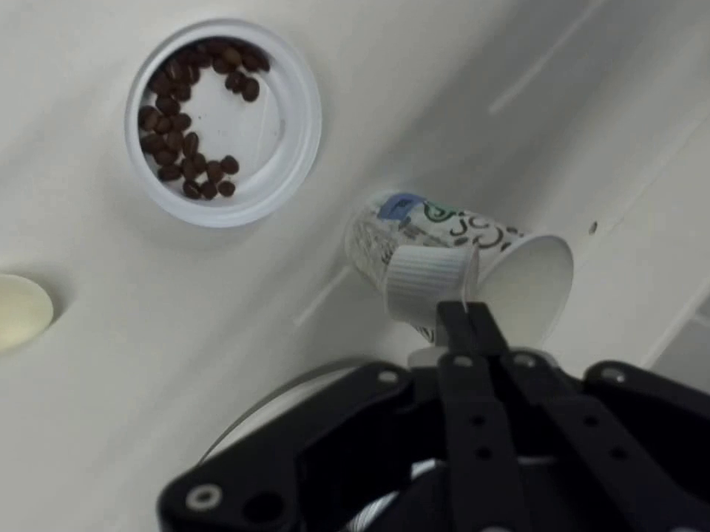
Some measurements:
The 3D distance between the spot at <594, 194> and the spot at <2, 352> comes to 17.7 inches.
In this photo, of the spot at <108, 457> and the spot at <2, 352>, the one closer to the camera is the spot at <2, 352>.
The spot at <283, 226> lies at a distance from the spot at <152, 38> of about 4.5 inches.
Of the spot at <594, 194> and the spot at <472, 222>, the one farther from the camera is the spot at <594, 194>.
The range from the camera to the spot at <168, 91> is 9.2 inches.
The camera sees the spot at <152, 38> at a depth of 8.9 inches.
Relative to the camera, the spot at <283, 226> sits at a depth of 11.9 inches.
